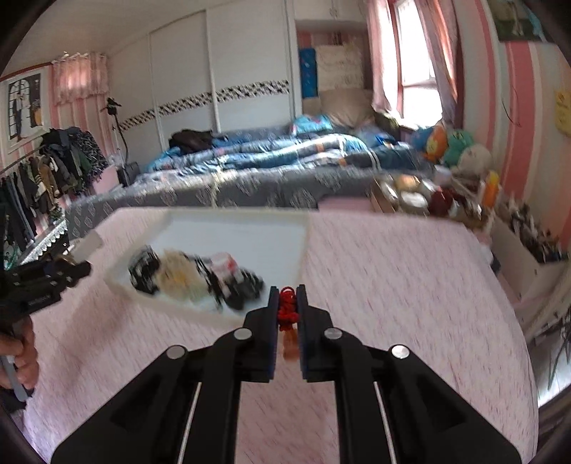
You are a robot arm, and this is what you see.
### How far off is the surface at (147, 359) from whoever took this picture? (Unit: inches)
~8.1in.

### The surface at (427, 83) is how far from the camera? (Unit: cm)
~115.8cm.

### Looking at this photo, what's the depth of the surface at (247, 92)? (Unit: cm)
~223.8cm.

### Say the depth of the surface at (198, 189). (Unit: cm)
~77.6cm.

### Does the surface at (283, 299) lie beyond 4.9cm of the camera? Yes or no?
Yes.

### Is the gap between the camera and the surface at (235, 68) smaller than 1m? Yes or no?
No.

